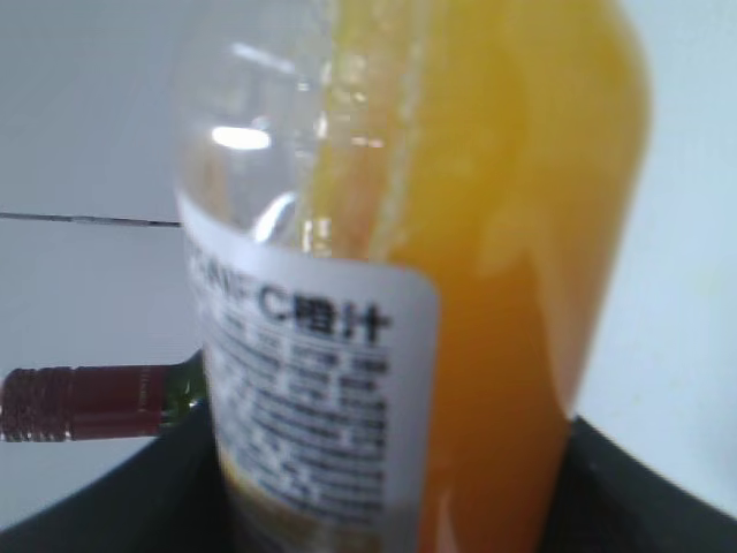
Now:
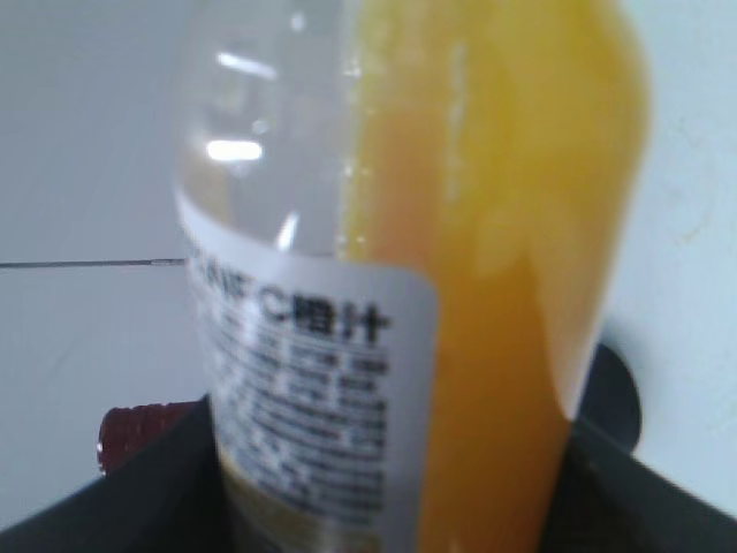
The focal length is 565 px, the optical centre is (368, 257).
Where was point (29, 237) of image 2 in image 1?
out of view
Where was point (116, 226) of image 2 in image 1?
[36, 178]
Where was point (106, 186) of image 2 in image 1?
[27, 133]
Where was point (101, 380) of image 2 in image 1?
[10, 340]
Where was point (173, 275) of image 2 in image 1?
[95, 235]
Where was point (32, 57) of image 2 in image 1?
out of view
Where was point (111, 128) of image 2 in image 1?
[36, 72]
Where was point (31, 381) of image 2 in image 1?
out of view
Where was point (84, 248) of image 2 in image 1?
out of view
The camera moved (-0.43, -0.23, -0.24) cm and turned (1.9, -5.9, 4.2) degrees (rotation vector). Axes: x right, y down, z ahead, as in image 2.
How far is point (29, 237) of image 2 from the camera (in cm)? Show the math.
Same point in image 1: out of view, so can't triangulate
Estimated depth: about 37.3 cm
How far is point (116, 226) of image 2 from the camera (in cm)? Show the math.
Same point in image 1: (36, 178)
Lens distortion: small
With the camera's turn undone = (36, 178) rotated by (-1.9, 5.9, -4.2) degrees = (107, 222)
Shift in x = 107 - 116 = -9 px, too small to triangulate
Estimated depth: about 37.1 cm
